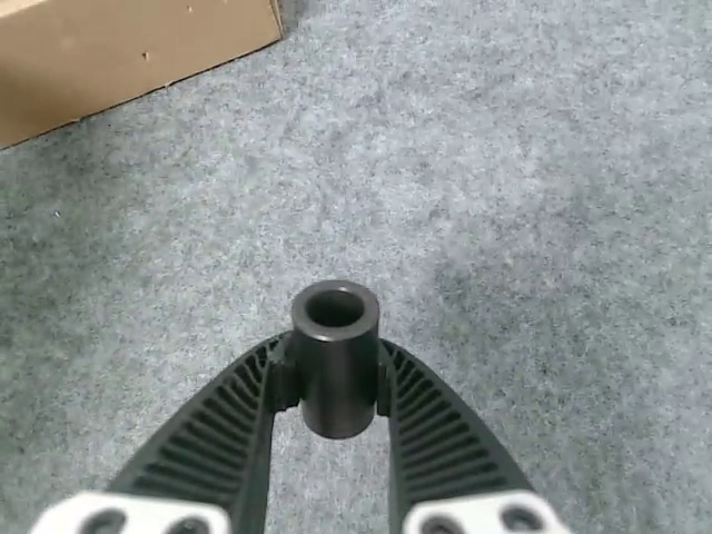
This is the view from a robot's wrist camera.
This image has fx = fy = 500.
distance from the black sleeve at [333, 334] to pixel [681, 417]: 164 mm.
farther target (pixel [586, 225], the black sleeve at [333, 334]): Pixel [586, 225].
estimated depth of pixel [59, 433]: 215 mm.
sensor-to-pixel [681, 417] distance: 197 mm.
